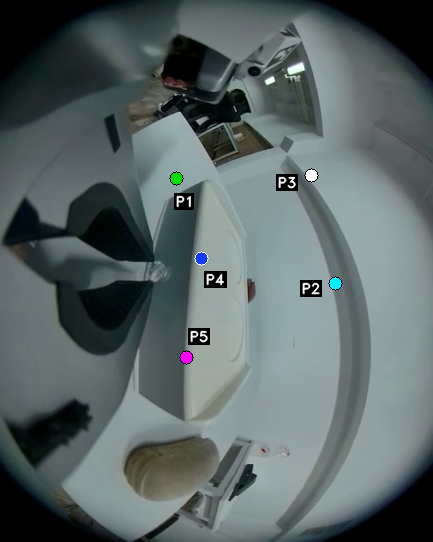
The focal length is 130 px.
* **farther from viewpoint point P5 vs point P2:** point P2
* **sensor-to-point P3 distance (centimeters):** 94.8
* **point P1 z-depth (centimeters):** 19.1
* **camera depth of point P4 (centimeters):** 10.2
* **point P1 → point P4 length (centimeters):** 18.5
